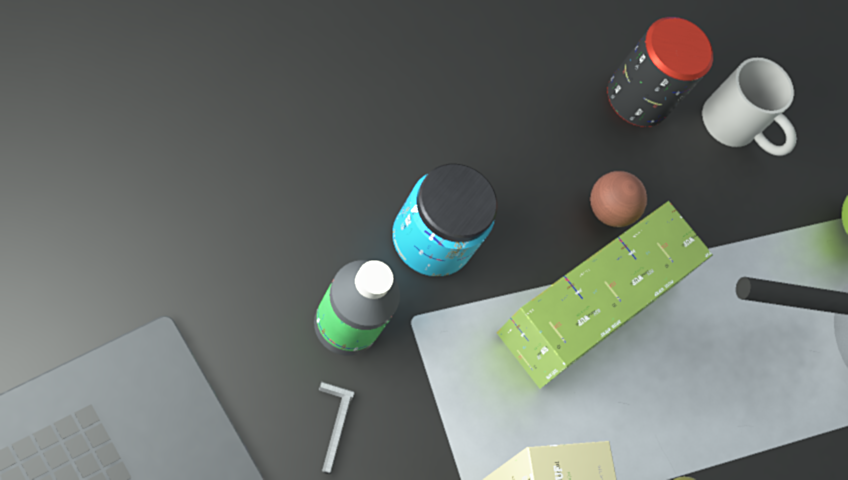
the box at pixel <603, 294> depth (from camera) (meters): 1.2
distance from the mug at pixel <744, 117> to the box at pixel <603, 294> (meters): 0.3
depth of the can at pixel <660, 71> (meters): 1.3
the ball at pixel <618, 199> distance from viewpoint (meters): 1.3
camera-to-mug at pixel <744, 117> distance (meters): 1.3
